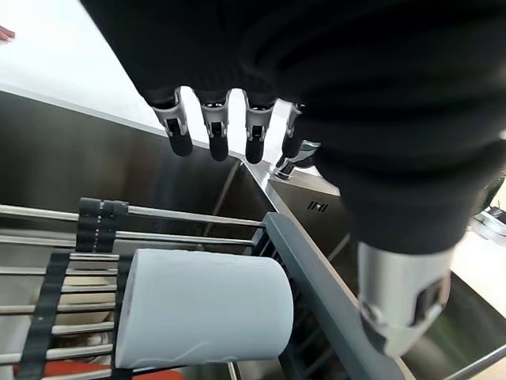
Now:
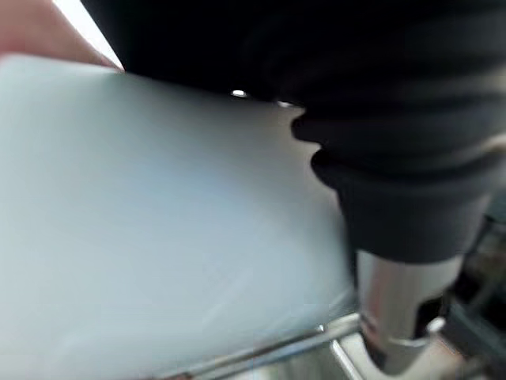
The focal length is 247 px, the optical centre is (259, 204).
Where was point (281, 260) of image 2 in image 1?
[185, 302]
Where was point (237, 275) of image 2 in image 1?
[164, 307]
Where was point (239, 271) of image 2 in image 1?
[165, 306]
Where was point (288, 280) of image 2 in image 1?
[187, 310]
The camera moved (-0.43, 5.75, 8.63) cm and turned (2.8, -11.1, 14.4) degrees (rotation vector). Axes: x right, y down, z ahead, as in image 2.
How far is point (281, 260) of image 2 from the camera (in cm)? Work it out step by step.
Same point in image 1: (185, 302)
Lens distortion: small
Corrected for the turn = (185, 302) rotated by (-2.8, 11.1, -14.4) degrees = (261, 323)
Disparity in y = 323 − 260 = 63 px
Pixels from centre = 323 − 204 = 119 px
Depth = (focal length × move down − pixels from centre × move ahead) ÷ disparity = (247 × 5.75 − 119 × 8.63) ÷ 63 = (1420.25 − 1026.97) ÷ 63 = 393.28 ÷ 63 = 6.2 cm
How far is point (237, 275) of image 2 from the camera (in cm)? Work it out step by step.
Same point in image 1: (164, 307)
Lens distortion: small
Corrected for the turn = (164, 307) rotated by (-2.8, 11.1, -14.4) degrees = (243, 331)
Disparity in y = 331 − 275 = 56 px
Pixels from centre = 331 − 204 = 127 px
Depth = (focal length × move down − pixels from centre × move ahead) ÷ disparity = (247 × 5.75 − 127 × 8.63) ÷ 56 = (1420.25 − 1096.01) ÷ 56 = 324.24 ÷ 56 = 5.8 cm
